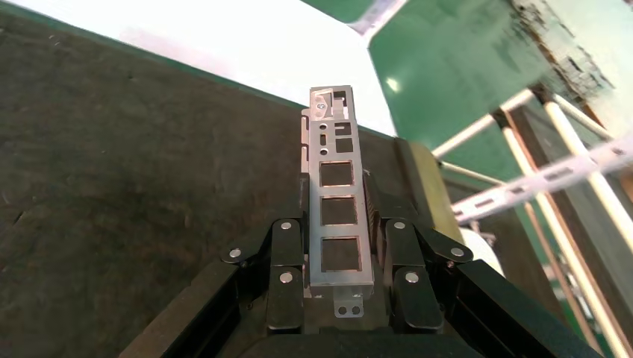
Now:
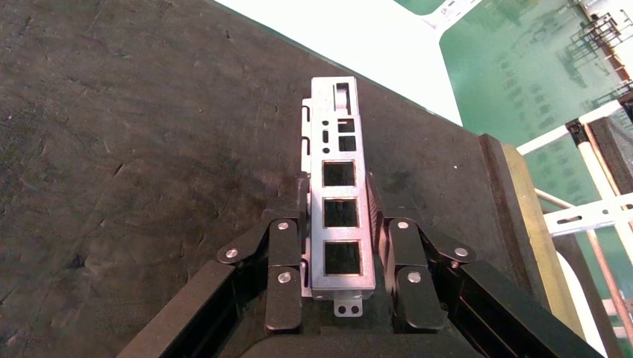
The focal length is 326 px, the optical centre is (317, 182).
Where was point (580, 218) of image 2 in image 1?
[492, 200]
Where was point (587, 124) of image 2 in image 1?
[507, 112]
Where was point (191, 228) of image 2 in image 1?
[98, 262]
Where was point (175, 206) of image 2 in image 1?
[80, 243]
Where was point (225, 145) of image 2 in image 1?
[130, 180]
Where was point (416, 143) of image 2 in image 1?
hidden
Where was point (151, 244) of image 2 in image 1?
[56, 281]
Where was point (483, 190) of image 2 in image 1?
[393, 190]
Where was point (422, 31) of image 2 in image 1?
[349, 39]
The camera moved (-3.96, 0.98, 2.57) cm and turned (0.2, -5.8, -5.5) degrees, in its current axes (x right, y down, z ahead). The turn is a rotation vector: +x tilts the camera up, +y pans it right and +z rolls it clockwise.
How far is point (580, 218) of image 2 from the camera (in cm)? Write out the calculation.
Match in image 1: (492, 200)
Lens distortion: small
With the camera's turn undone = (492, 200) rotated by (-0.2, 5.8, 5.5) degrees = (534, 222)
Disparity in x = 534 - 580 = -46 px
Pixels from centre = 534 - 317 = 217 px
Depth = (focal length * move right - pixels from centre * move ahead) / disparity = (326 * (-3.96) - 217 * 2.57) / (-46) = (-1290.96 - 557.69) / (-46) = -1848.65 / (-46) = 40.2 cm
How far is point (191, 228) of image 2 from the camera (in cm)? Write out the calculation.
Match in image 1: (98, 262)
Lens distortion: small
With the camera's turn undone = (98, 262) rotated by (-0.2, 5.8, 5.5) degrees = (137, 240)
Disparity in x = 137 - 191 = -54 px
Pixels from centre = 137 - 317 = -180 px
Depth = (focal length * move right - pixels from centre * move ahead) / disparity = (326 * (-3.96) - (-180) * 2.57) / (-54) = (-1290.96 - (-462.6)) / (-54) = -828.36 / (-54) = 15.3 cm
